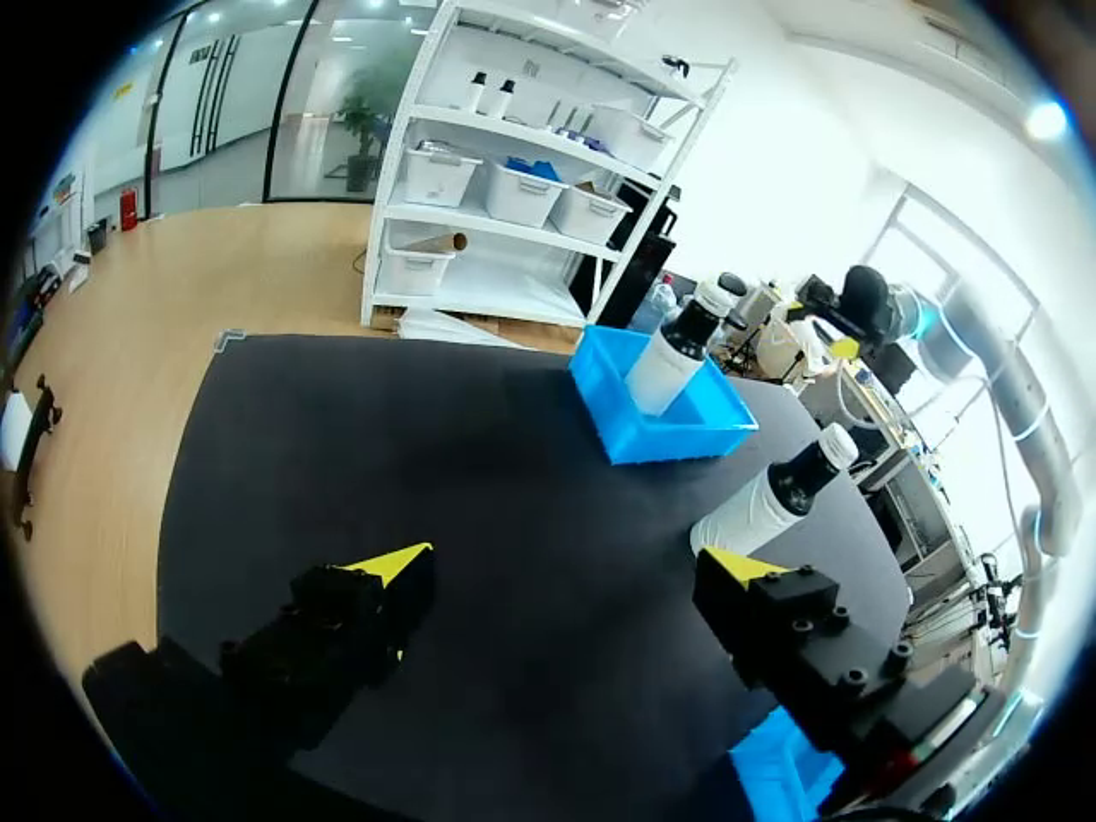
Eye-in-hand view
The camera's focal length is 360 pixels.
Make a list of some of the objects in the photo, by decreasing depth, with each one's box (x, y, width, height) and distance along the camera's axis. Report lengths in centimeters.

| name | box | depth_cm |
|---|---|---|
| white metal shelf | [373, 255, 213, 74] | 163.3 |
| white storage bin | [551, 187, 81, 58] | 135.2 |
| white storage bin | [377, 236, 79, 60] | 133.6 |
| cardboard tube | [399, 233, 69, 20] | 132.8 |
| white metal shelf | [384, 183, 236, 79] | 121.7 |
| white storage bin | [486, 161, 81, 67] | 120.9 |
| white storage bin | [587, 104, 86, 67] | 115.0 |
| white metal shelf | [409, 104, 250, 84] | 109.1 |
| white storage bin | [406, 149, 77, 58] | 108.5 |
| blue plastic bin | [569, 325, 190, 139] | 52.1 |
| white bottle | [625, 281, 106, 135] | 36.3 |
| white bottle | [690, 423, 168, 132] | 27.8 |

